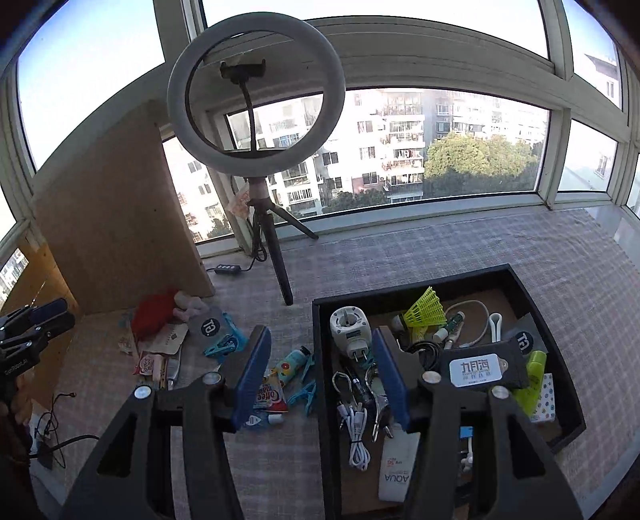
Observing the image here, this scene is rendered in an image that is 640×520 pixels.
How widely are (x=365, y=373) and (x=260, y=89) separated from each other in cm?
46.3

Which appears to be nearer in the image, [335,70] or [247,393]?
[247,393]

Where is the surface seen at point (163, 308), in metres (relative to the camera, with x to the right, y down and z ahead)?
(-0.325, 0.086, 0.430)

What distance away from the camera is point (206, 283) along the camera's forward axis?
1.522ft

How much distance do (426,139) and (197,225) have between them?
1.926ft

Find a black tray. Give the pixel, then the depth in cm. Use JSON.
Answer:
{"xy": [320, 360], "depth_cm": 29.8}

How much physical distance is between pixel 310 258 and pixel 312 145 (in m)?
0.250

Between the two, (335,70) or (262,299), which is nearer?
(335,70)

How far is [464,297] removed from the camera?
37.2 cm

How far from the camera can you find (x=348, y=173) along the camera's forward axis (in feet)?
1.697

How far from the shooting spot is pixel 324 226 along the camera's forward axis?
563 millimetres

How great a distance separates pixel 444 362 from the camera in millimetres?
269

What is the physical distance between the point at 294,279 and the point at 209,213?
27.5 centimetres

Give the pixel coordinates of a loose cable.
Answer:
(61,445)

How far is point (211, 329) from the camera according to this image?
40.5 cm

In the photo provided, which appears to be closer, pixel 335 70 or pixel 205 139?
pixel 335 70

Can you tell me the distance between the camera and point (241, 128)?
41.8 centimetres

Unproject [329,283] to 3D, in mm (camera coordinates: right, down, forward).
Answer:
(17, 31, 458)

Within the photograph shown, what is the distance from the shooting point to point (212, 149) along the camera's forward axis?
31.5 centimetres

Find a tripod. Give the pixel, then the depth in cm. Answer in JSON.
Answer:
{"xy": [257, 191], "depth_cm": 37.3}
